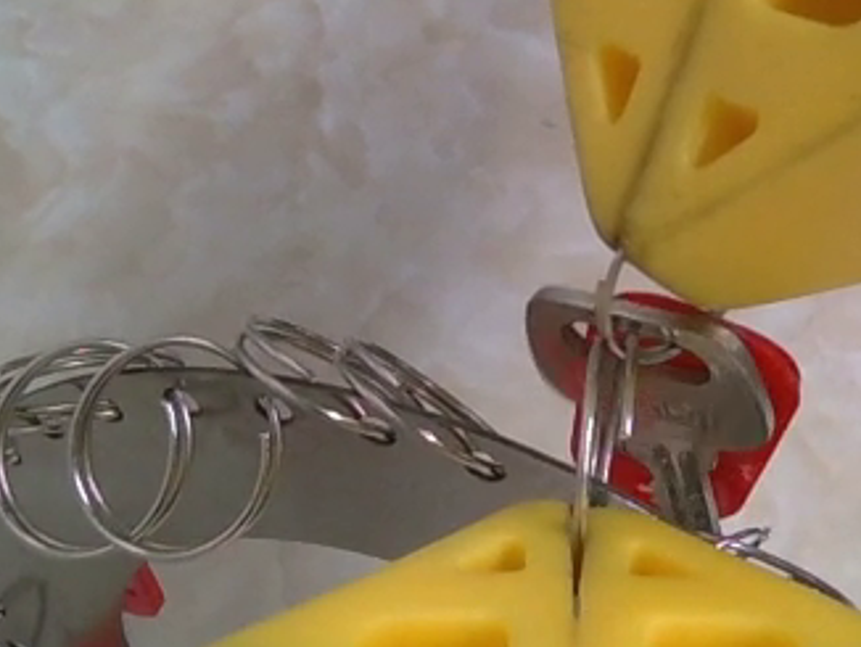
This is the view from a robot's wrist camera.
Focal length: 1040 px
**Question:** Depth to the red tag seen at (735,474), please.
**Answer:** 11.9 cm

**Question:** The gripper must shift which way to line up with the red tag seen at (735,474), left or right?
**Answer:** Right

